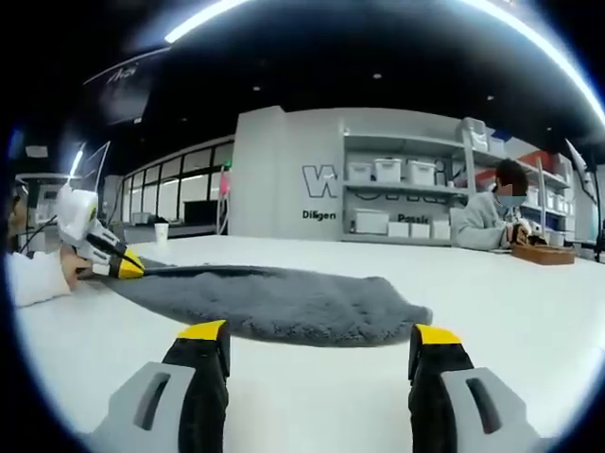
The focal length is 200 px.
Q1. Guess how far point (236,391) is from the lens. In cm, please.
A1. 9.5

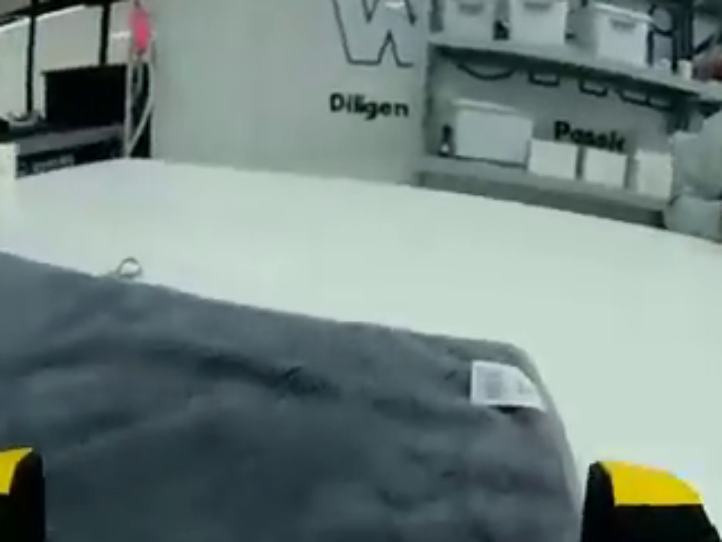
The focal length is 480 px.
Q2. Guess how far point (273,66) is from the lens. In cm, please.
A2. 260.8

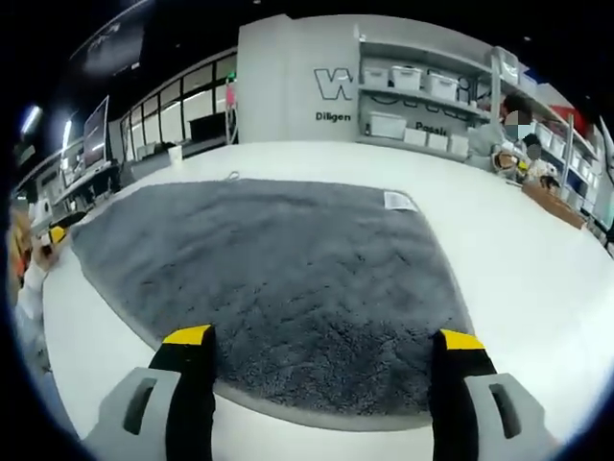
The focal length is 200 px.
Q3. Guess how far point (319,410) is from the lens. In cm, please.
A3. 7.8

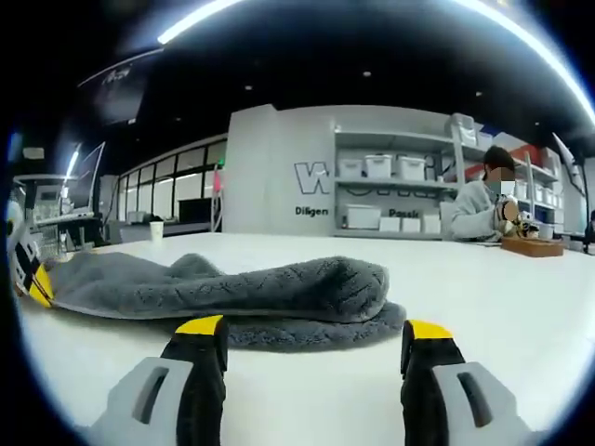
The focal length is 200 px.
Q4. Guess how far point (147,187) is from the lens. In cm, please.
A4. 400.0

